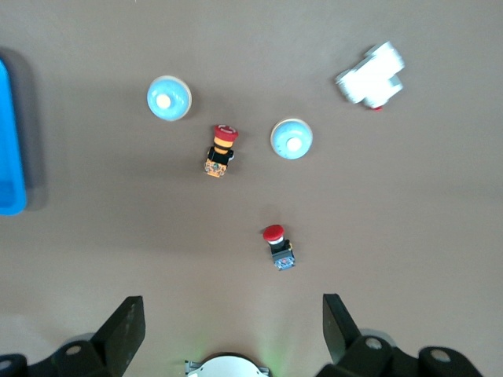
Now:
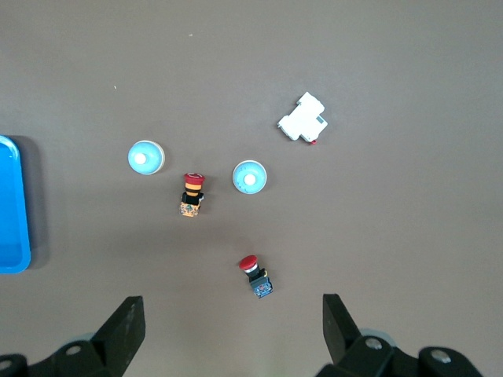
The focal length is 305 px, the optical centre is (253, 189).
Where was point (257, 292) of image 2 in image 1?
[278, 264]
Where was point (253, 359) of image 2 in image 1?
[261, 324]
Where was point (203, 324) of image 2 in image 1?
[214, 287]
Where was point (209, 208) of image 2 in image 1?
[238, 168]
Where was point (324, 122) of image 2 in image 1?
[397, 86]
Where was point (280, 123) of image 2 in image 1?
[341, 79]
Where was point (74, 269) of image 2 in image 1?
[75, 217]
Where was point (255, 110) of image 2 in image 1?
[313, 56]
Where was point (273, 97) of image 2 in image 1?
[337, 42]
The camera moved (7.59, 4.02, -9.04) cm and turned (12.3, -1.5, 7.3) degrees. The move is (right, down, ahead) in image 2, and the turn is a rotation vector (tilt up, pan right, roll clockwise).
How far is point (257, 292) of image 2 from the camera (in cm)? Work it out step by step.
Match in image 1: (278, 264)
Lens distortion: small
Without the rotation = (278, 264) rotated by (-12.3, 1.5, -7.3) degrees = (303, 334)
Shift in x = 303 - 257 = 46 px
Pixels from centre = 303 - 253 = 50 px
Depth = (focal length * move right - pixels from centre * move ahead) / shift = (305 * 7.59 - 50 * (-9.04)) / 46 = (2314.95 - (-452)) / 46 = 2766.95 / 46 = 60.2 cm
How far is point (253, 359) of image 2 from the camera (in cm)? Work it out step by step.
Match in image 1: (261, 324)
Lens distortion: small
Without the rotation = (261, 324) rotated by (-12.3, 1.5, -7.3) degrees = (295, 409)
Shift in y = 409 - 359 = 50 px
Pixels from centre = 409 - 189 = 220 px
Depth = (focal length * move down - pixels from centre * move ahead) / shift = (305 * 4.02 - 220 * (-9.04)) / 50 = (1226.1 - (-1988.8)) / 50 = 3214.9 / 50 = 64.3 cm
